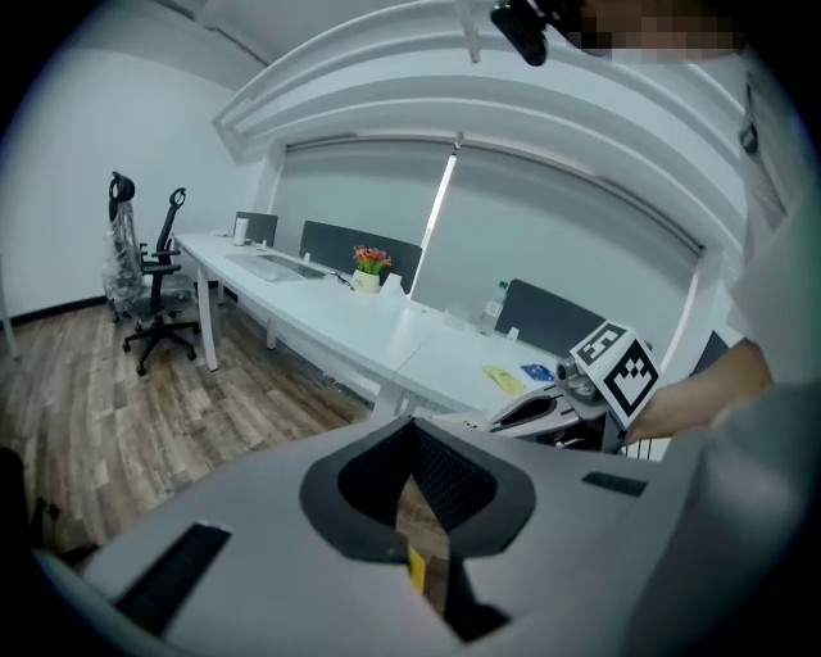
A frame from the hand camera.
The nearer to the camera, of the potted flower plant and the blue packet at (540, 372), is the blue packet.
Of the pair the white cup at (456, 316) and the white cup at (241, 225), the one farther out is the white cup at (241, 225).
